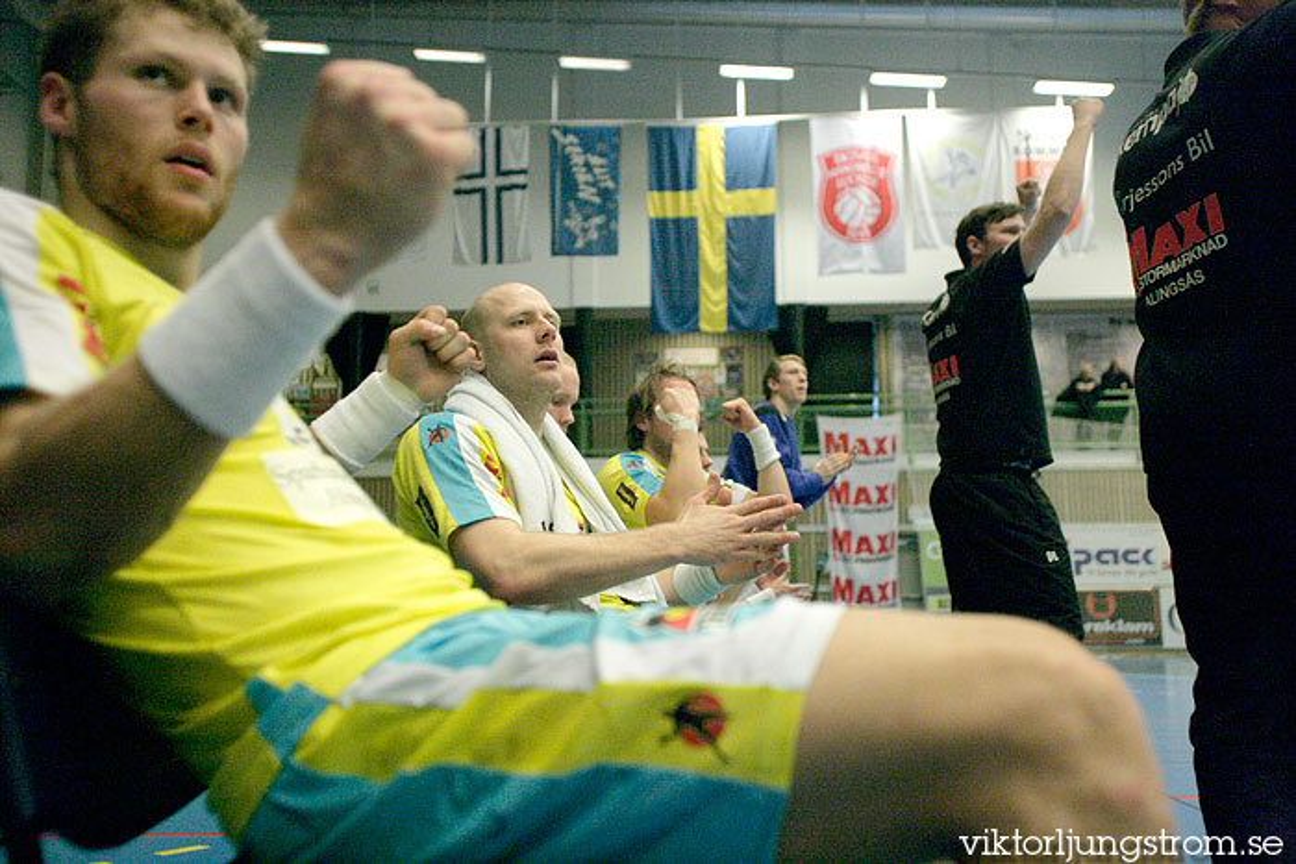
Estimate the camera's range to the white towel at (x=545, y=474). Give it in feet. Answer in JSON.
=> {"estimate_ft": 8.2}
